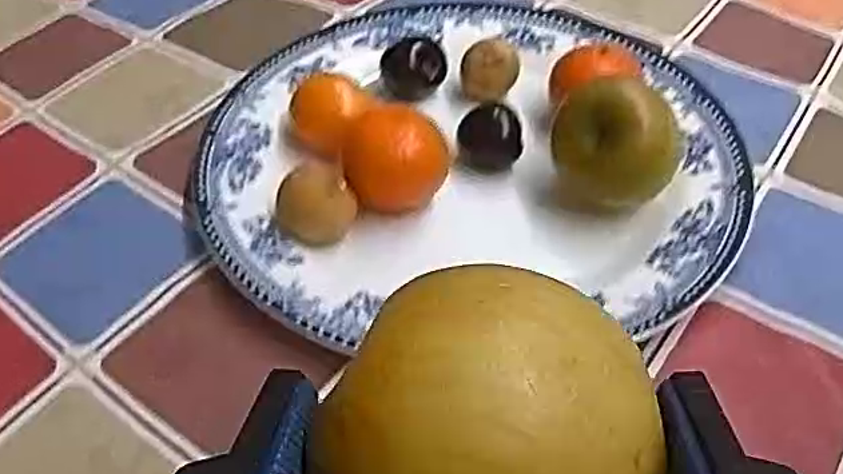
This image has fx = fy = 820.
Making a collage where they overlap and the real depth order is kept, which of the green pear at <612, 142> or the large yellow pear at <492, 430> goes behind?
the green pear

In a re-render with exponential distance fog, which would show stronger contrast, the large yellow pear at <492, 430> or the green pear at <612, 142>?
the large yellow pear

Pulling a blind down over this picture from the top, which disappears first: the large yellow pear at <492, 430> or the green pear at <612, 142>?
the green pear

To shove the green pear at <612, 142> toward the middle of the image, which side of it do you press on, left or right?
right

